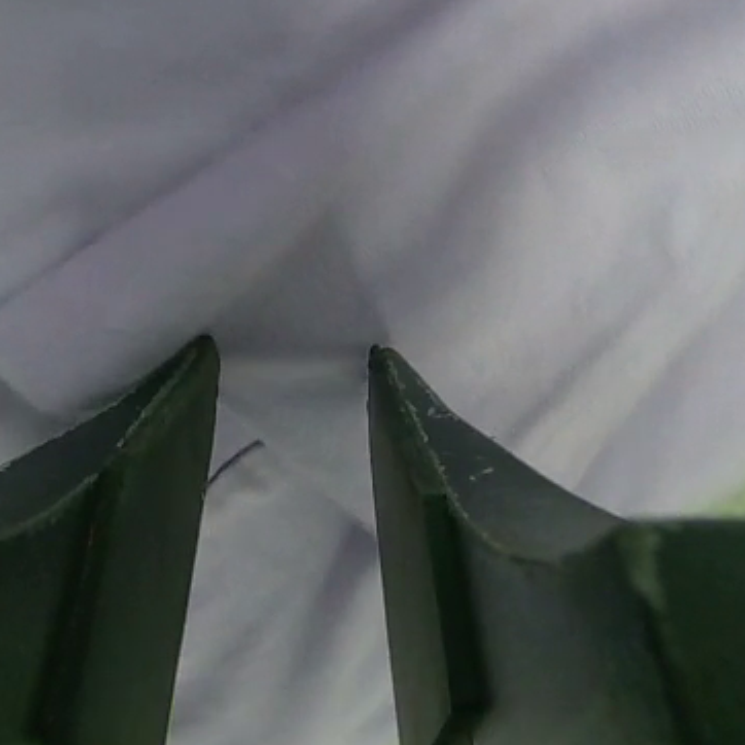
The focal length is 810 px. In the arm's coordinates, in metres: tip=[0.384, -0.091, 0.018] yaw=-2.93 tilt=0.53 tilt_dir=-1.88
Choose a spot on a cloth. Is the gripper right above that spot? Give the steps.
Cloth: at (554, 85)
Where the gripper would land: (272, 328)
Error right in the picture ≈ 0.056 m
Error up in the picture ≈ 0.045 m
Picture right, in the arm's axes = (cos(yaw), sin(yaw)) = (cos(-2.93), sin(-2.93)) = (-0.978, -0.210)
Picture up, in the arm's axes = (-sin(yaw), cos(yaw)) = (0.210, -0.978)
Move = error right × picture right + error up × picture up = 0.056 × (-0.978, -0.210) + 0.045 × (0.210, -0.978) = (-0.045, -0.056) m
Target = tip + move = (0.384, -0.091) + (-0.045, -0.056) = (0.339, -0.147) m
Length of the move = √((-0.045)² + (-0.056)²) = 0.072 m
Lined up (within 0.02 m)? 0.072 ≥ 0.02, so no
